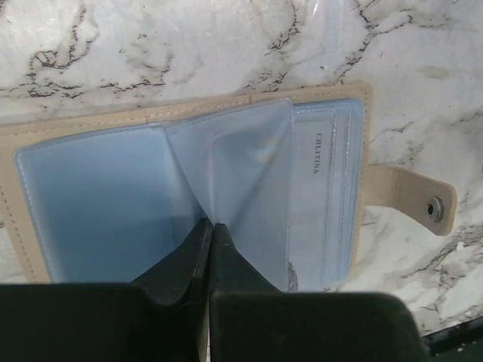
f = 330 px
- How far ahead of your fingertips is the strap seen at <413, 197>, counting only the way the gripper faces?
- about 0.4 inches
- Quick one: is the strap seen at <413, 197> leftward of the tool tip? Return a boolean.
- false
